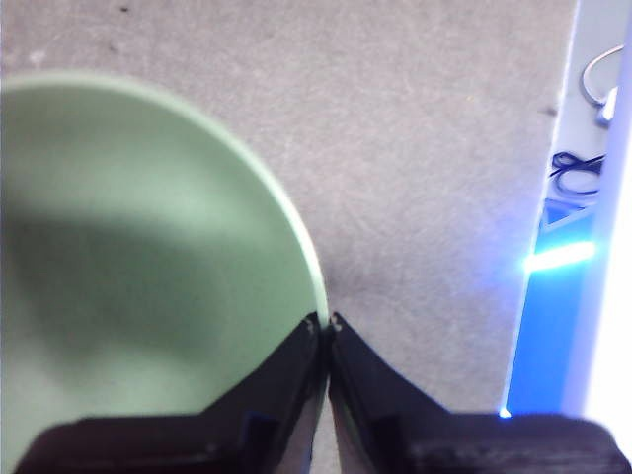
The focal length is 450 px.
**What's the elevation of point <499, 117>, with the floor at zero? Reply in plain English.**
Its height is 0.0 centimetres.

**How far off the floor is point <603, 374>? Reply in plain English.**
Its height is 5.0 centimetres.

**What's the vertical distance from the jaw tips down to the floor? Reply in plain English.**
I'd estimate 11.7 centimetres.

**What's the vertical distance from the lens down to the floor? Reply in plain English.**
It's 25.1 centimetres up.

